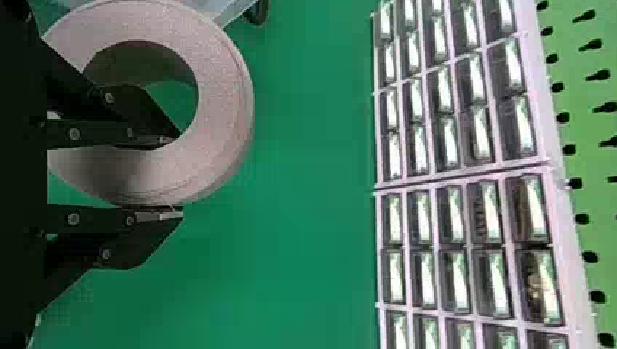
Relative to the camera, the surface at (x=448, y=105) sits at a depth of 42.3 cm.
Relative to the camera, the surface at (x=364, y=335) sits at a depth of 41.8 cm.
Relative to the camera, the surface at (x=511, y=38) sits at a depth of 38.1 cm.
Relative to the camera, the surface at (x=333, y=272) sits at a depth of 39.6 cm.
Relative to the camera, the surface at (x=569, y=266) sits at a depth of 35.0 cm.
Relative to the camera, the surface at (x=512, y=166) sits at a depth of 36.0 cm.
